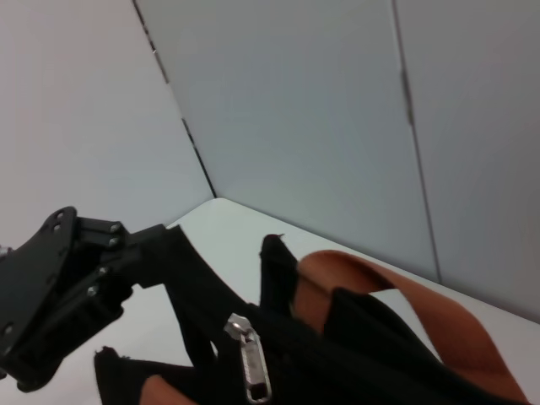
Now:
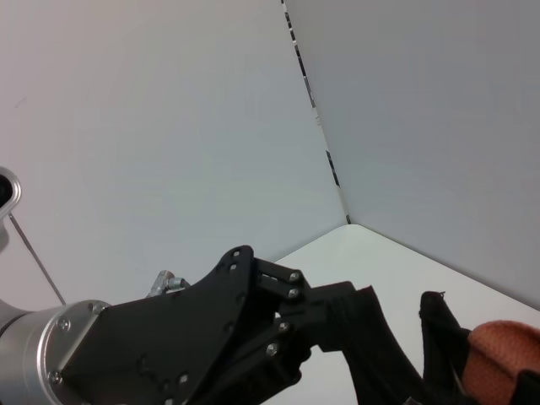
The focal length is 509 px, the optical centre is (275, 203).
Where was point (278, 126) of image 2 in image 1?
[129, 103]
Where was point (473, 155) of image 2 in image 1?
[305, 120]
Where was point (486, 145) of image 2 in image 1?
[313, 109]
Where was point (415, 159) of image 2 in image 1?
[260, 128]
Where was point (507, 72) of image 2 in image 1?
[320, 40]
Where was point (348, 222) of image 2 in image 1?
[215, 196]
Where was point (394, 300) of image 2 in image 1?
[253, 262]
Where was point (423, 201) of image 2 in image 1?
[272, 167]
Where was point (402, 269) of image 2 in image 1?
[261, 233]
